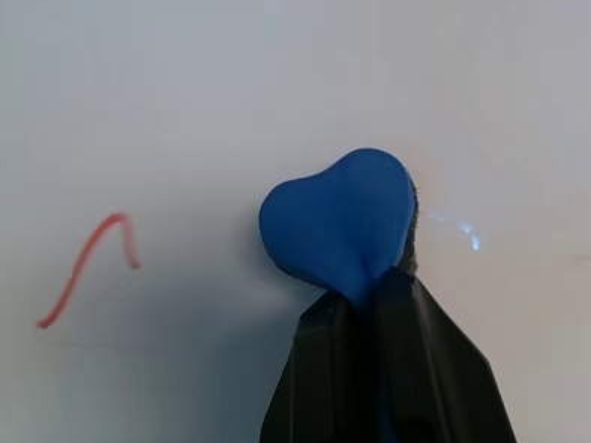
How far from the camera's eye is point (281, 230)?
0.435 feet

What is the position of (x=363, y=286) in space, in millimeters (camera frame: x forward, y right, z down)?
(122, 14, 13)

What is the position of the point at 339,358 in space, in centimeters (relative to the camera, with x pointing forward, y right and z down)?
(9.9, 0.8, 2.3)

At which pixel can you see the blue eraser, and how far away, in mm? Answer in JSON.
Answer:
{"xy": [344, 215], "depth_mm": 130}

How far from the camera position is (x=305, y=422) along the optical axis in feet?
0.291

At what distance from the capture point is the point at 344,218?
130 mm

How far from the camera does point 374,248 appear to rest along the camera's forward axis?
125 mm

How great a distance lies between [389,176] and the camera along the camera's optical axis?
0.431 feet

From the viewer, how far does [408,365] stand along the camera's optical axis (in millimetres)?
89

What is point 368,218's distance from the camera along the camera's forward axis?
0.421ft

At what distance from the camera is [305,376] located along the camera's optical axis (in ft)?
0.320
